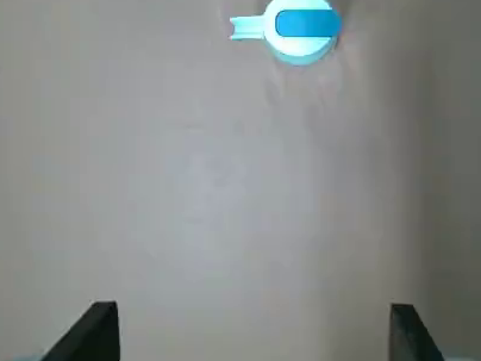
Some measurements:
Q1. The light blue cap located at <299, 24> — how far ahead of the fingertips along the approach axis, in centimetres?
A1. 24.5

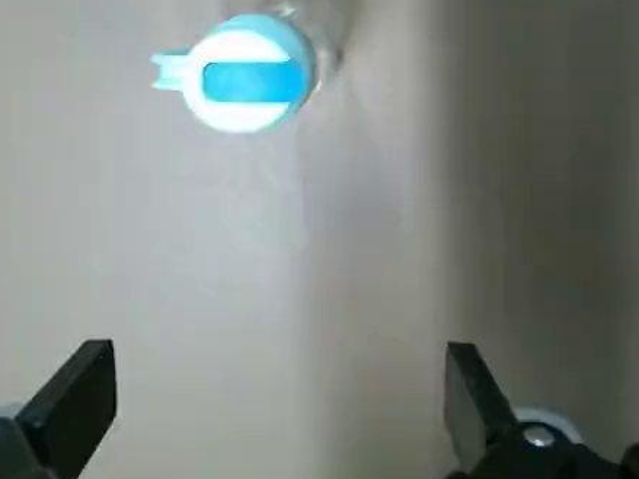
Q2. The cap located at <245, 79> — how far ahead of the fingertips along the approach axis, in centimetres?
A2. 15.2

